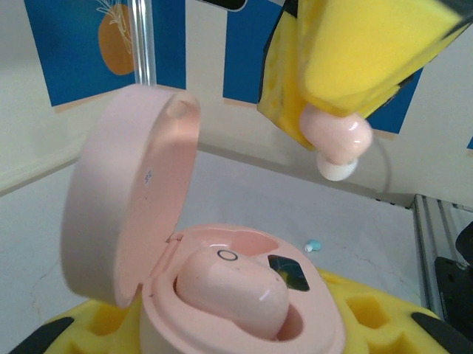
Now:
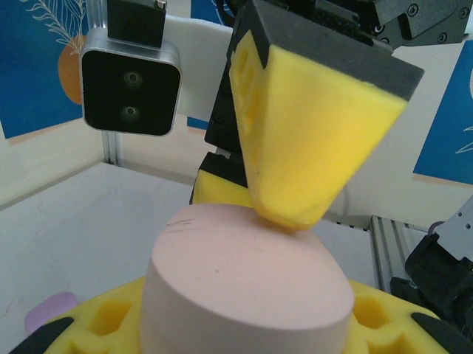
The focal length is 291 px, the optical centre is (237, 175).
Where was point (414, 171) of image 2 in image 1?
[469, 146]
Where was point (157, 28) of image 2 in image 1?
moved
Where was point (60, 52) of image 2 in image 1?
[101, 21]
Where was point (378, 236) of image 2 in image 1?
[422, 215]
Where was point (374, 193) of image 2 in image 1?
[419, 170]
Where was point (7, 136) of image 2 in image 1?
[52, 104]
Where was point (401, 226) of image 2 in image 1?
[449, 205]
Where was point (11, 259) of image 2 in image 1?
[59, 218]
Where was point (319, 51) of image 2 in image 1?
out of view
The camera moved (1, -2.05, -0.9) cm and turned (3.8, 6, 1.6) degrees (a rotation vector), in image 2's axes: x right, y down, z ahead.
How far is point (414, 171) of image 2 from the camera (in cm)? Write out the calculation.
In image 1: (469, 146)
Lens distortion: small
With the camera's turn undone = (469, 146) rotated by (-3.8, -6, -1.6) degrees = (421, 161)
Parallax in y = 161 - 171 = -10 px
Pixels from centre = 161 - 175 = -14 px
Depth = (focal length * move down - pixels from centre * move ahead) / parallax = (291 * (-2.05) - (-14) * (-0.9)) / (-10) = (-596.55 - 12.6) / (-10) = -609.15 / (-10) = 60.9 cm
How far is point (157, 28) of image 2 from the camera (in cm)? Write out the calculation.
In image 1: it moved, so can't triangulate
Depth by eye ~ 12.4 cm
